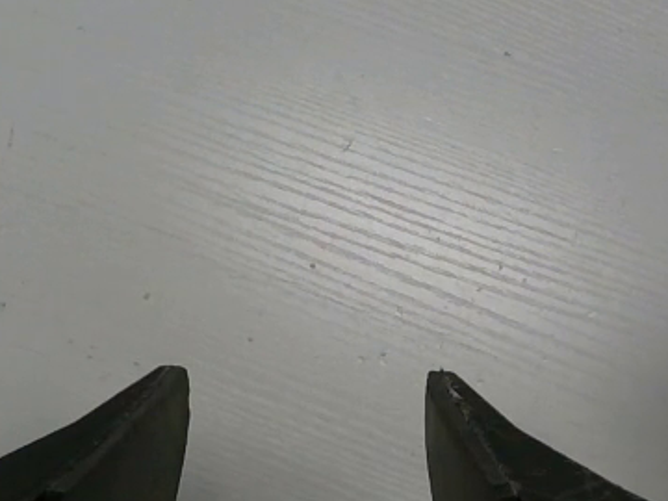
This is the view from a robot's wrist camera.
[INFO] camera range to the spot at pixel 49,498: 8.0 cm.
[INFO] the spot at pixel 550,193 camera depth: 29.0 cm.
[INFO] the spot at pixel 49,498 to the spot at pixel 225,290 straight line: 19.4 cm.
